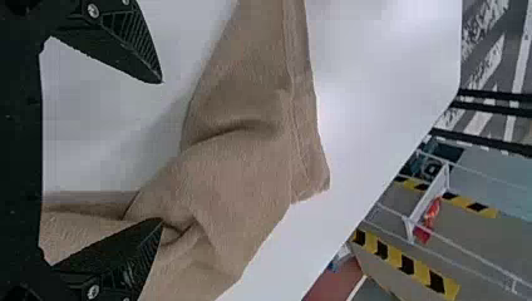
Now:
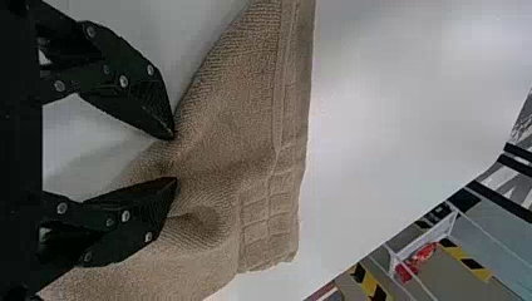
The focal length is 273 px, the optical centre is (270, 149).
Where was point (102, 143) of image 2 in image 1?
[184, 105]
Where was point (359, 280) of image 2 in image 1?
[384, 256]
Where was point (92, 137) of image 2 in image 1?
[177, 101]
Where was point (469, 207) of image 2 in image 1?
[458, 157]
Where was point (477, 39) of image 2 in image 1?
out of view
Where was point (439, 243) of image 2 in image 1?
[443, 198]
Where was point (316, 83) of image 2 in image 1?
[309, 39]
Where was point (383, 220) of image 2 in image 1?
[387, 153]
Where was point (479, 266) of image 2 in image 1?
[483, 207]
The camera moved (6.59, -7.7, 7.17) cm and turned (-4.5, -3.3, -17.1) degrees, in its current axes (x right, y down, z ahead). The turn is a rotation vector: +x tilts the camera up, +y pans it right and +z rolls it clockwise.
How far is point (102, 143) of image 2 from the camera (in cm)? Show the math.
Match in image 1: (184, 105)
Lens distortion: small
With the camera's turn undone = (184, 105) rotated by (4.5, 3.3, 17.1) degrees = (219, 62)
Disparity in x = 219 - 102 = 117 px
Pixels from centre = 219 - 270 = -51 px
Depth = (focal length · move right - pixels from centre · move ahead) / disparity = (273 · 6.59 - (-51) · 7.17) / 117 = (1799.07 - (-365.67)) / 117 = 2164.74 / 117 = 18.5 cm
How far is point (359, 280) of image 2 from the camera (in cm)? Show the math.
Match in image 1: (384, 256)
Lens distortion: small
With the camera's turn undone = (384, 256) rotated by (4.5, 3.3, 17.1) degrees = (365, 265)
Disparity in y = 265 - 280 = -15 px
Pixels from centre = 265 - 149 = 116 px
Depth = (focal length · move down - pixels from centre · move ahead) / disparity = (273 · (-7.7) - 116 · 7.17) / (-15) = (-2102.1 - 831.72) / (-15) = -2933.82 / (-15) = 195.6 cm
